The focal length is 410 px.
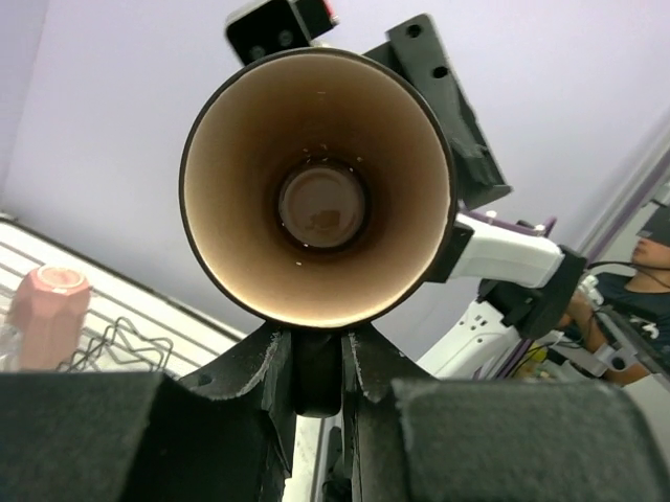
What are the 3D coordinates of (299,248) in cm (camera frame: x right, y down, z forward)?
(-1.6, -0.2, 15.6)

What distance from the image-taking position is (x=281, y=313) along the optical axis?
10.5 cm

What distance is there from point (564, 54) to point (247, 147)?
0.72 metres

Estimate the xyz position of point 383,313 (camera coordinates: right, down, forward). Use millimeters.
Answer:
(11, 15, 103)

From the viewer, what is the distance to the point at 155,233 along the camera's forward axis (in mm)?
803

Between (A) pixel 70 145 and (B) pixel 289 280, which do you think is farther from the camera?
(A) pixel 70 145

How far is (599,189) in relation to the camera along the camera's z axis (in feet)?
2.34

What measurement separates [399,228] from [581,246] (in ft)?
2.43

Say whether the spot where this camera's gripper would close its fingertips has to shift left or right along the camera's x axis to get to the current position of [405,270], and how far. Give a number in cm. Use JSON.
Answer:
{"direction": "right", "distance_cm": 2.5}

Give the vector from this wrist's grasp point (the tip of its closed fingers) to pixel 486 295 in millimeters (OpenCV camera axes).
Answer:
(196, 29, 381)

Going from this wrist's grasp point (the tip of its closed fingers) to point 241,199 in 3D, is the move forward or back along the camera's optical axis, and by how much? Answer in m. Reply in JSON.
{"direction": "back", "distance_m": 0.026}

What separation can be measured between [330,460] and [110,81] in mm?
745

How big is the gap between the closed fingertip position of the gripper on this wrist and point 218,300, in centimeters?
73.6

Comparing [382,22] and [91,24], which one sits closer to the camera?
[382,22]

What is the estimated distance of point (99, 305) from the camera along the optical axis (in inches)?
26.27

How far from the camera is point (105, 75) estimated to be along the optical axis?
72.0 centimetres

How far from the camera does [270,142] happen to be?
124mm

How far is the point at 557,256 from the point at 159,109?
2.260 feet

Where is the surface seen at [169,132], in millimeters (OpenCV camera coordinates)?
(-317, -224, 744)

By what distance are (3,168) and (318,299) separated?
92.5 cm

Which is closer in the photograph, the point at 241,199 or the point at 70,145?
the point at 241,199

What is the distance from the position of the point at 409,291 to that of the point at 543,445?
0.07 m

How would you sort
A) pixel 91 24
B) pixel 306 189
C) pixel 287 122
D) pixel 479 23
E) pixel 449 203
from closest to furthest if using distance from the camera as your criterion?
pixel 449 203, pixel 287 122, pixel 306 189, pixel 479 23, pixel 91 24

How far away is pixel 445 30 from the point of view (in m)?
0.65

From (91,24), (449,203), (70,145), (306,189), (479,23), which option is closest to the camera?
(449,203)

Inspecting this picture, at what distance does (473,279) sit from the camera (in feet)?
2.62

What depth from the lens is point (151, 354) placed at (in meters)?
0.63
